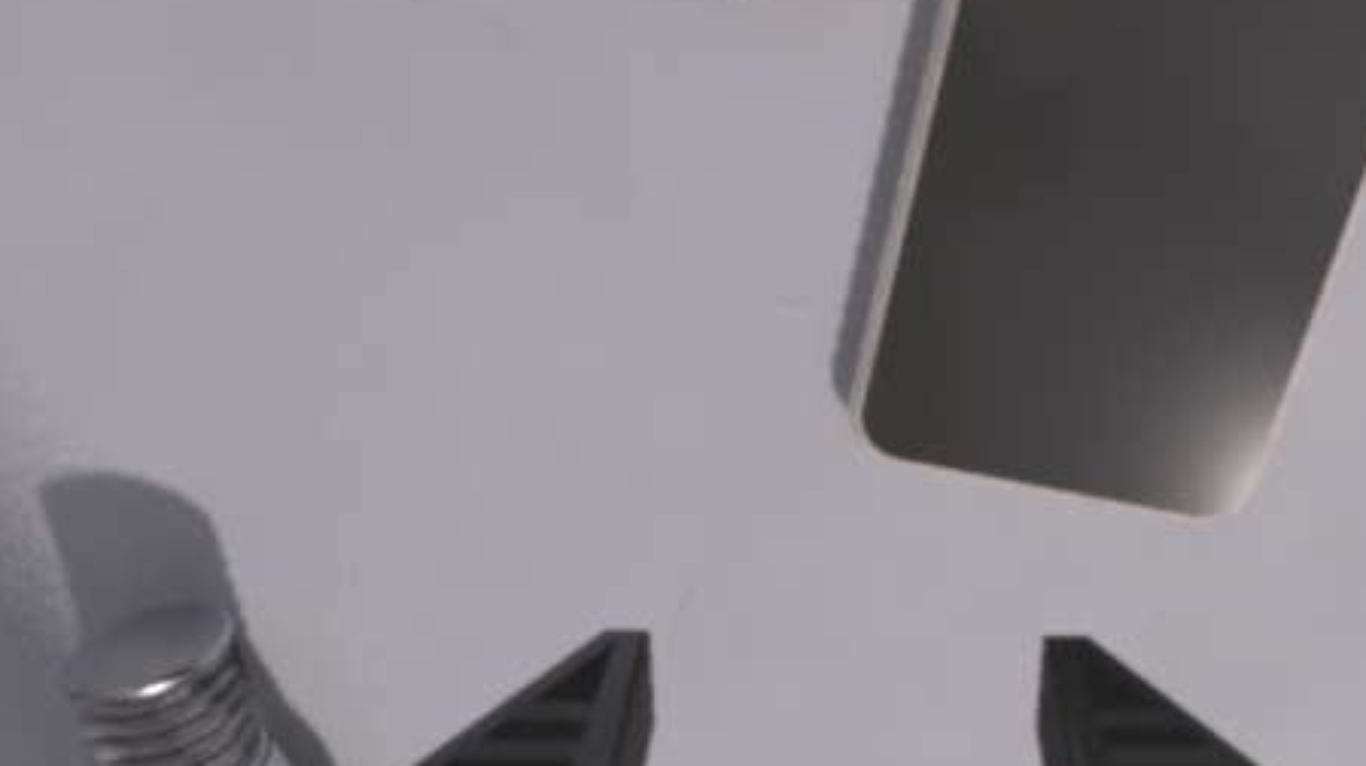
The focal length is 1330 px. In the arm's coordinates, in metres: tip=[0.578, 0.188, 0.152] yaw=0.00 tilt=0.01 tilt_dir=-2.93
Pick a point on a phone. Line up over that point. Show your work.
Phone: pixel (1184, 22)
Spot straight below the gripper: (857, 329)
Error right in the image ≈ 0.046 m
Error up in the image ≈ 0.052 m
Image right, in the arm's axes = (cos(yaw), sin(yaw)) = (cos(0.00), sin(0.00)) = (1.000, 0.000)
Image up, in the arm's axes = (-sin(yaw), cos(yaw)) = (0.000, 1.000)
Move = error right · image right + error up · image up = 0.046 · (1.000, 0.000) + 0.052 · (0.000, 1.000) = (0.046, 0.052) m
New position = tip + move = (0.578, 0.188) + (0.046, 0.052) = (0.624, 0.240) m
Distance to move = √(0.046² + 0.052²) = 0.069 m
Lined up to begin with (within 0.02 m)? 0.069 ≥ 0.02, so no
